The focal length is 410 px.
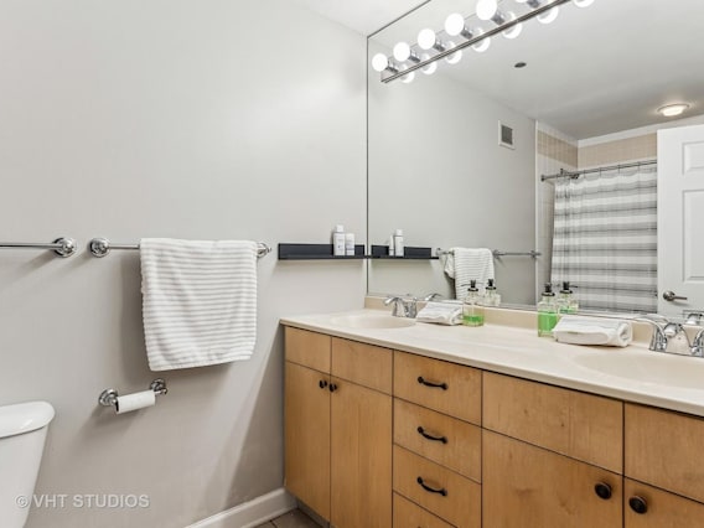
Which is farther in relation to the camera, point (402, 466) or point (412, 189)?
point (412, 189)

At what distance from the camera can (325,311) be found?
2.00 m

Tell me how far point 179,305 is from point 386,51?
164cm

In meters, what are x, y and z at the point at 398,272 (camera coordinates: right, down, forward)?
(0.24, 0.04, 2.11)

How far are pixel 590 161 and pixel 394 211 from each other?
3.14 ft

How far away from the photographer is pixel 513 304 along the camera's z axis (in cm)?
163

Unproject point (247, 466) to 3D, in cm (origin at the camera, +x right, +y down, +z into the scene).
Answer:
(-44, 86, 174)

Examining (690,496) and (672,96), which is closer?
(690,496)

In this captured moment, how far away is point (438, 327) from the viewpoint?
1.65 meters

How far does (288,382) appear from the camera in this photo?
1.80 metres

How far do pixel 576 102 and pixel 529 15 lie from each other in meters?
0.39

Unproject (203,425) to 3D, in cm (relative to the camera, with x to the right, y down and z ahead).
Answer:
(-58, 63, 161)

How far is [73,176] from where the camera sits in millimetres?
1348

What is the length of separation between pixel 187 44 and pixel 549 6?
136cm

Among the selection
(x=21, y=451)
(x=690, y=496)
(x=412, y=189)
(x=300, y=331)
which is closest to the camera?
(x=690, y=496)

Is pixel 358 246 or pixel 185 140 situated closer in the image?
pixel 185 140

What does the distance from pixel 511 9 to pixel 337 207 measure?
110 centimetres

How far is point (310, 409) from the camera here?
1.66 meters

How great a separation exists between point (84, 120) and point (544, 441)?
64.6 inches

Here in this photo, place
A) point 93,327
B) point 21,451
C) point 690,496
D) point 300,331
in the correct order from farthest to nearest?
point 300,331
point 93,327
point 21,451
point 690,496

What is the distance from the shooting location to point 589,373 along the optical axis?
0.91 meters

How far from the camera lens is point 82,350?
1.37 meters

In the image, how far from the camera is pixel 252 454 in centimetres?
175
